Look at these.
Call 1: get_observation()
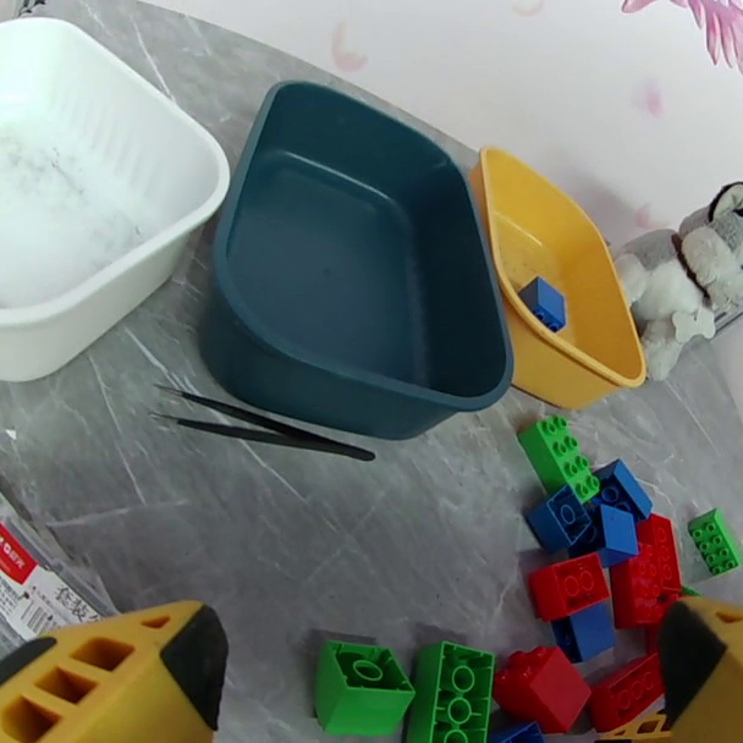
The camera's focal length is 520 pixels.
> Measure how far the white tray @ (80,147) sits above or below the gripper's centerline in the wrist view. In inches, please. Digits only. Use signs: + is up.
4.3
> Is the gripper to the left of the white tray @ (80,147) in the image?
No
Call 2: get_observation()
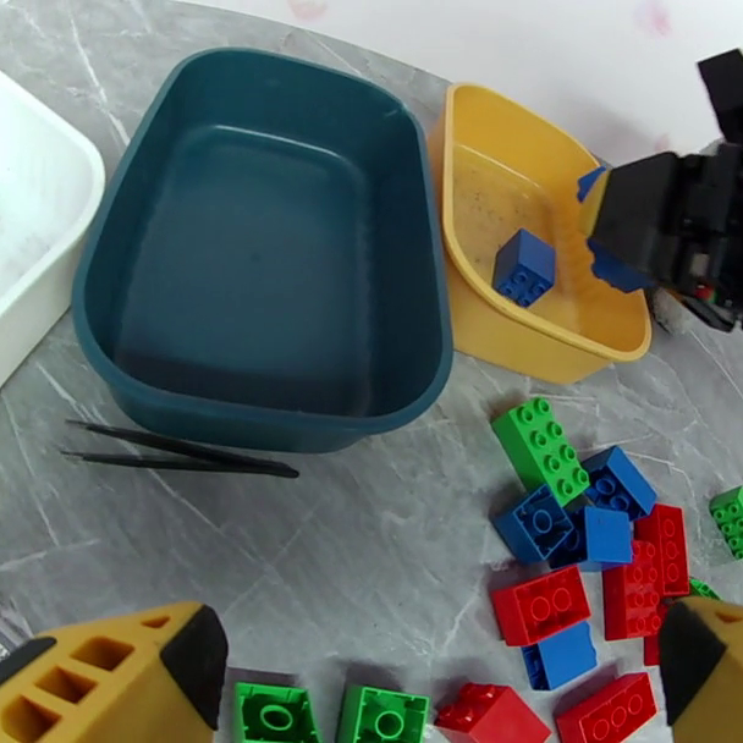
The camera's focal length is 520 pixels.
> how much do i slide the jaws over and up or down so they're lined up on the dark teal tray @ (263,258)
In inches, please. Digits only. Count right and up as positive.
[-4.1, 0.9]
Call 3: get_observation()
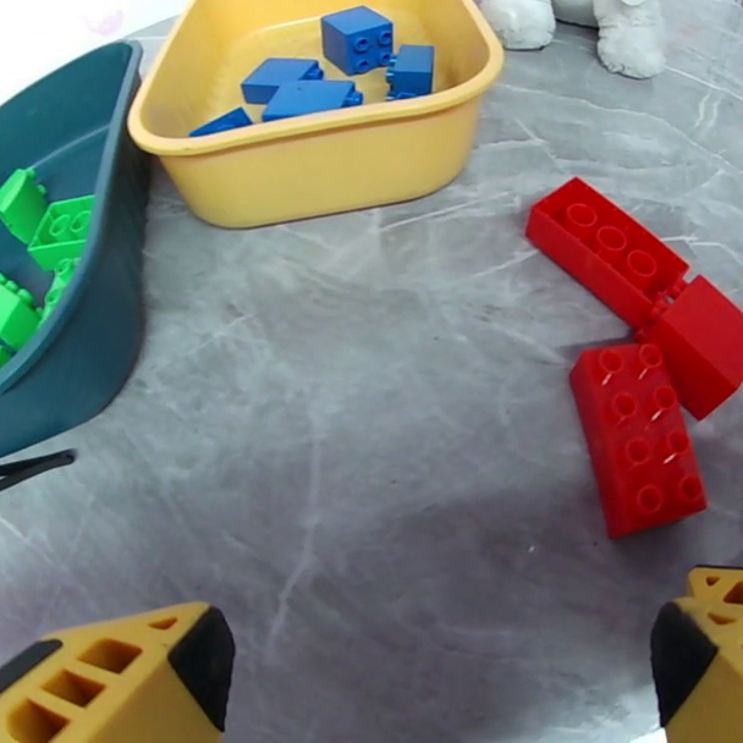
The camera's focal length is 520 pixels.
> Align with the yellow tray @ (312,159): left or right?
left
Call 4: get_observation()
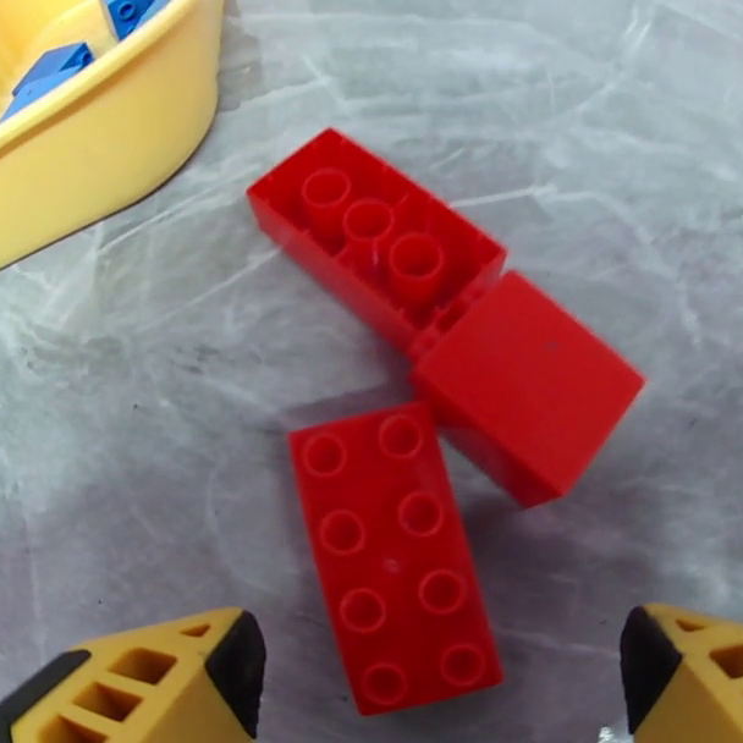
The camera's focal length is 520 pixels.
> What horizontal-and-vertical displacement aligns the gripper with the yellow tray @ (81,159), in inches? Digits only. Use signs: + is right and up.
[-4.2, 3.6]
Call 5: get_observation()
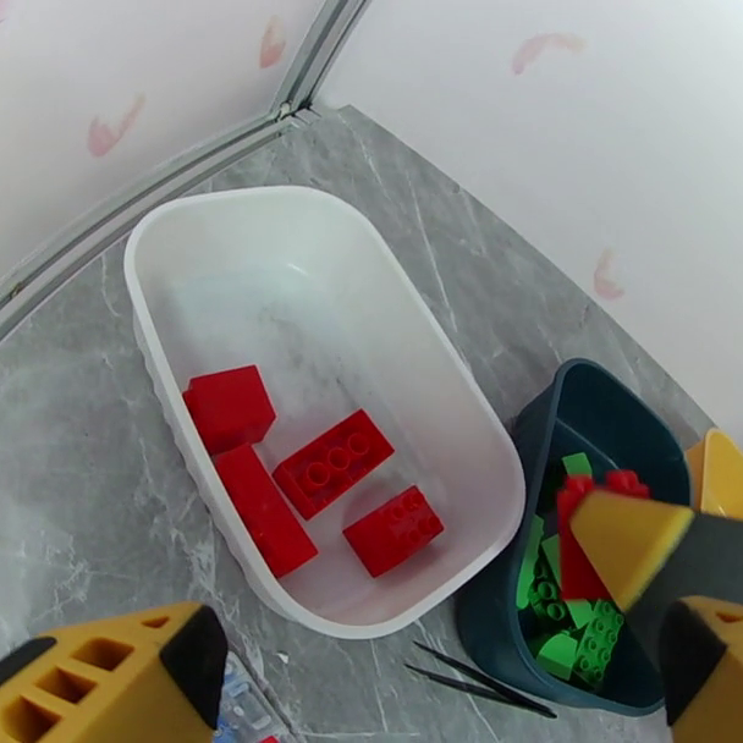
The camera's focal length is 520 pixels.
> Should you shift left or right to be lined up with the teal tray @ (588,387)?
right
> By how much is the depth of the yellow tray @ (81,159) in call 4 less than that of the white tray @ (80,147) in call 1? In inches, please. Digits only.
4.8
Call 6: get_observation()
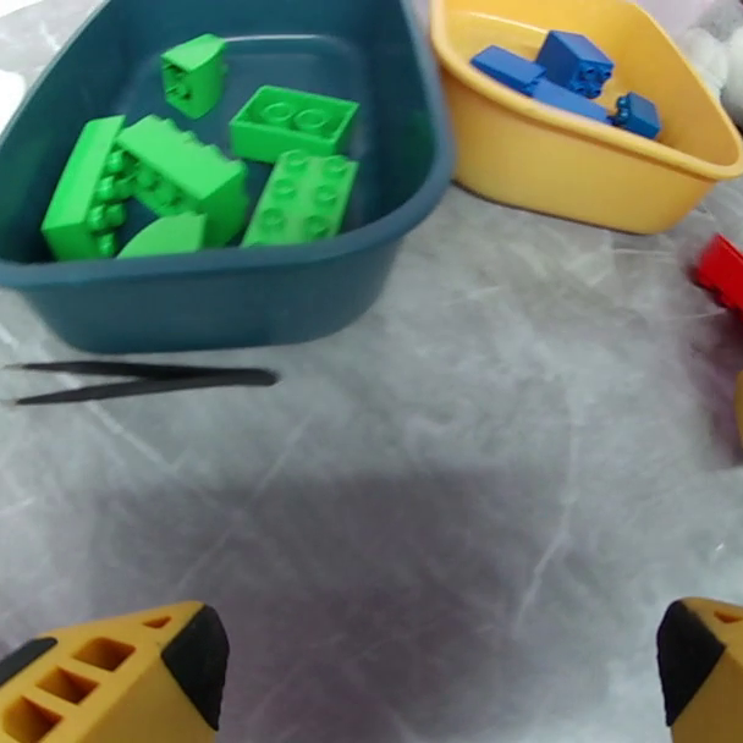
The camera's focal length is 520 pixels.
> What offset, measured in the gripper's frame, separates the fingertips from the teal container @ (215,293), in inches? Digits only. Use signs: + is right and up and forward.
[-2.4, 1.9, 2.3]
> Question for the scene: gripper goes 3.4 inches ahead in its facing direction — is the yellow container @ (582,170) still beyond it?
Yes
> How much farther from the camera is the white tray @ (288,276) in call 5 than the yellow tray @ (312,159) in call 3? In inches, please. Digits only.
6.3
